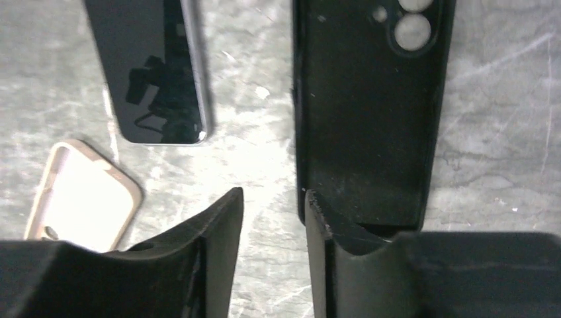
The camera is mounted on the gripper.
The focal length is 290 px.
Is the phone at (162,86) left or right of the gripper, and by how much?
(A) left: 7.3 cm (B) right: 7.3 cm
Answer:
A
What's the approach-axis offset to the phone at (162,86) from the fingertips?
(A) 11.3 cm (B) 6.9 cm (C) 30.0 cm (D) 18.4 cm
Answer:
B
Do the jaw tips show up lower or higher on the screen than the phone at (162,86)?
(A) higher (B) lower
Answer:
B
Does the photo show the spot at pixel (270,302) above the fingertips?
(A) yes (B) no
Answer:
B
